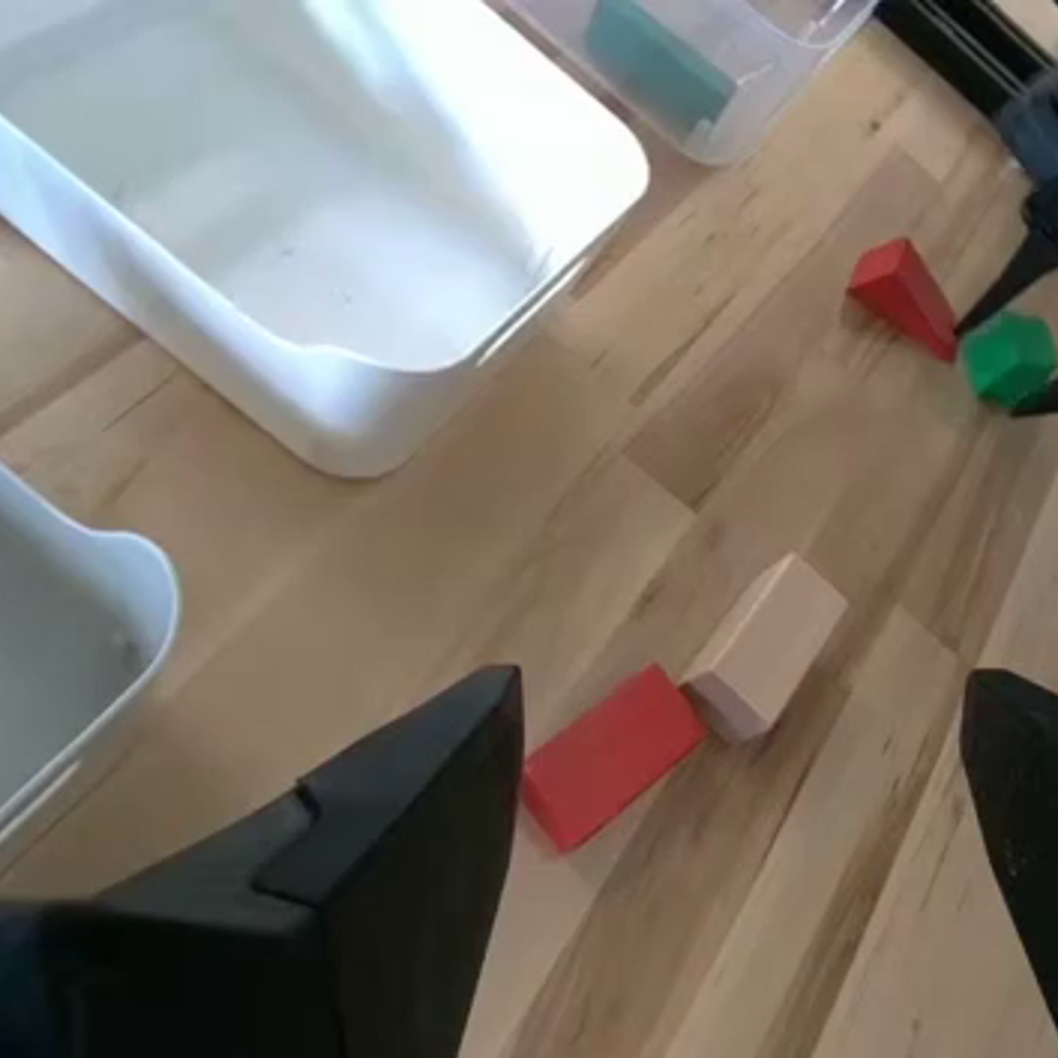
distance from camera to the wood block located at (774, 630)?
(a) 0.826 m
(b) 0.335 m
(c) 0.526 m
b

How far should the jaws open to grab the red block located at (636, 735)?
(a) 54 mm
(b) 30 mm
b

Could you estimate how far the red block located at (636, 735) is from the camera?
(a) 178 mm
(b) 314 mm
b

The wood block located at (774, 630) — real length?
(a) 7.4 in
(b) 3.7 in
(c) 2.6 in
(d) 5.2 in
c

